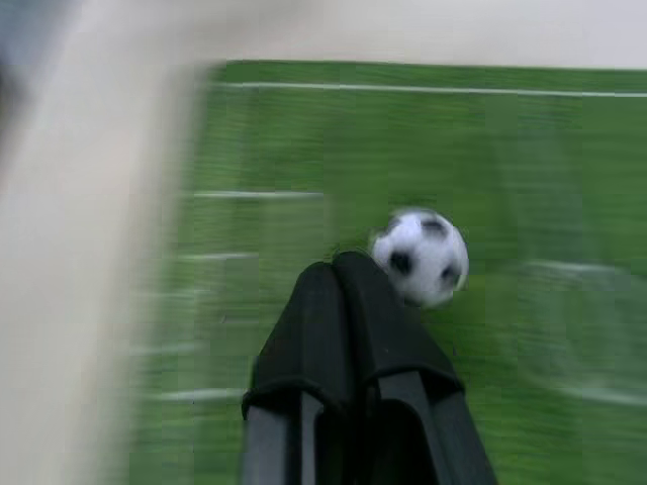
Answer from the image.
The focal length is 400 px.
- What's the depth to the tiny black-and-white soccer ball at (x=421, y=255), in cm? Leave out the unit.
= 9.2
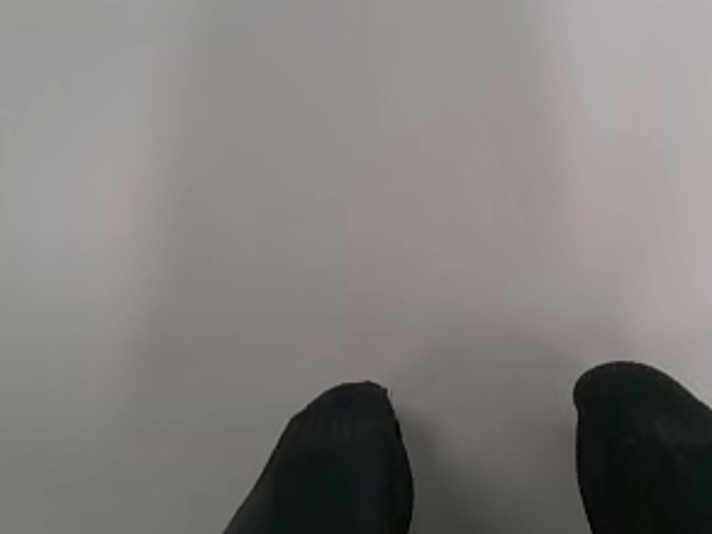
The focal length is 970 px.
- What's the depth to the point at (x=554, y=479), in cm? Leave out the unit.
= 10.1
